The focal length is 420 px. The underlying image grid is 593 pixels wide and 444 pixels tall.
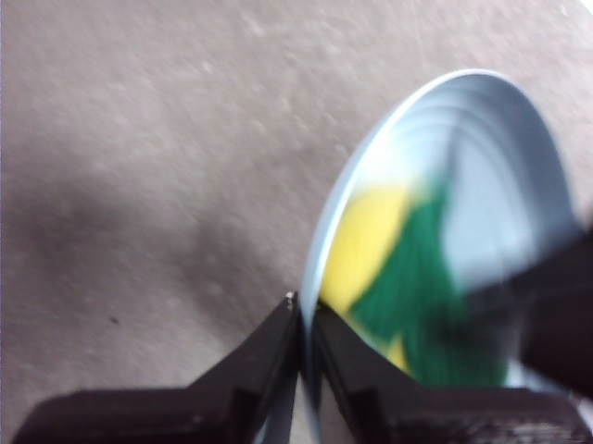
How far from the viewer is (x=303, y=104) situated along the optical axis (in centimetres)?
39.5

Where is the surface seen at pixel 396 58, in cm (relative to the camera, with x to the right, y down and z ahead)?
(10.4, -18.6, 47.7)

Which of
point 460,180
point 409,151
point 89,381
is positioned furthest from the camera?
point 89,381

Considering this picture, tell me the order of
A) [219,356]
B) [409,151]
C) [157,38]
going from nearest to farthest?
[409,151] < [219,356] < [157,38]

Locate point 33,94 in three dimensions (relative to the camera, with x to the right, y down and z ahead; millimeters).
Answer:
(-192, -91, 300)

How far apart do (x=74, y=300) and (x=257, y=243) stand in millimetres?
123

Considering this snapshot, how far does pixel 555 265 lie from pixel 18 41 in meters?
0.376

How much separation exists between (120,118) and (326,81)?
7.86 inches

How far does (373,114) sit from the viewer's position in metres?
0.426

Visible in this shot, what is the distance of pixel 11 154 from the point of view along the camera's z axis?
0.911ft

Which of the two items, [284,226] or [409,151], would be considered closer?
[409,151]

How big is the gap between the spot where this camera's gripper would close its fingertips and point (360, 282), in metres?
0.030

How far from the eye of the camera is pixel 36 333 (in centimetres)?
24.2

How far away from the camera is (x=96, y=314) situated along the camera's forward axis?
25.7 cm

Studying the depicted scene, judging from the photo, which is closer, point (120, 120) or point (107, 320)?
point (107, 320)

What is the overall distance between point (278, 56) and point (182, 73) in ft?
0.324

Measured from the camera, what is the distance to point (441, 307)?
17.9cm

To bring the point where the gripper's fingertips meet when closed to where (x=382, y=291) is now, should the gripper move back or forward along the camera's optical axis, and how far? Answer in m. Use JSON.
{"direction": "forward", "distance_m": 0.029}

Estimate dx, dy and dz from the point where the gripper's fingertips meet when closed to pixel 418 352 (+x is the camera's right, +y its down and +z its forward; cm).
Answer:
(4.6, 2.6, 3.7)

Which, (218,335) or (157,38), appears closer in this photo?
(218,335)

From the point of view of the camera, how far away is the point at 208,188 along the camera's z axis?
32.0 cm

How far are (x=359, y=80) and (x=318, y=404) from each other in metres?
0.388

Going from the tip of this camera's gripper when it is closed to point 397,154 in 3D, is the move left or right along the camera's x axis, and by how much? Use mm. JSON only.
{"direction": "right", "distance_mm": 36}

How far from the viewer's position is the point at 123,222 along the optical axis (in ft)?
0.935

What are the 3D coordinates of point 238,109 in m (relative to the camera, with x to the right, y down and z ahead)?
(-0.056, -0.098, 0.364)

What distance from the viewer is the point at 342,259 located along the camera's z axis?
5.72 inches

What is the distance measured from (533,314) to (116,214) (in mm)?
251
